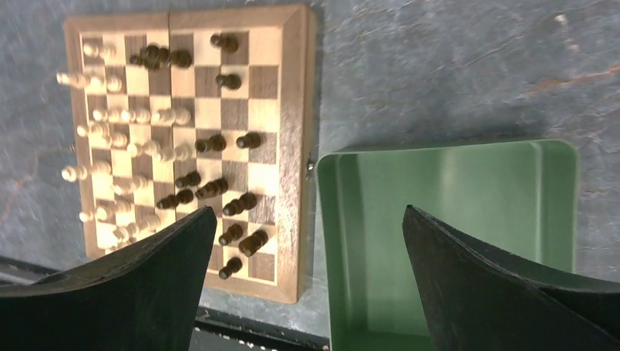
[request] What's the depth of the surface at (x=147, y=62) in this frame (cm)? No need to be exact. Answer in a sentence.
[reply] From the viewpoint of this photo, the surface at (x=147, y=62) is 33 cm away.
[request] What's the depth of the surface at (x=93, y=339) in this frame (cm)? No need to be exact. Answer in a sentence.
[reply] From the viewpoint of this photo, the surface at (x=93, y=339) is 7 cm away.
[request] What's the depth of the surface at (x=512, y=112) in this frame (cm)? No need to be exact. Answer in a sentence.
[reply] From the viewpoint of this photo, the surface at (x=512, y=112) is 27 cm away.
